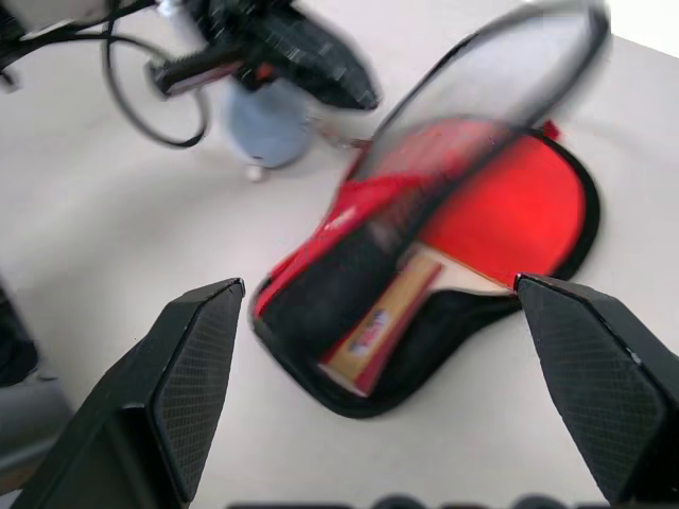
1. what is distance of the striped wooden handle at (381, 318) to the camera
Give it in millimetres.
It's about 276 millimetres away.
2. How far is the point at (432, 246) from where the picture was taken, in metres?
It's 0.305 metres away.
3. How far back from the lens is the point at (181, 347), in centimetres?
Roughly 6.9 centimetres from the viewpoint.
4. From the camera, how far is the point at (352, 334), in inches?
Approximately 10.5 inches.
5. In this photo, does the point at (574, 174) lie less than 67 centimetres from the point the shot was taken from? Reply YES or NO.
YES
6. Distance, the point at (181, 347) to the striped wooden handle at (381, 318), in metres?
I'd say 0.216 metres.
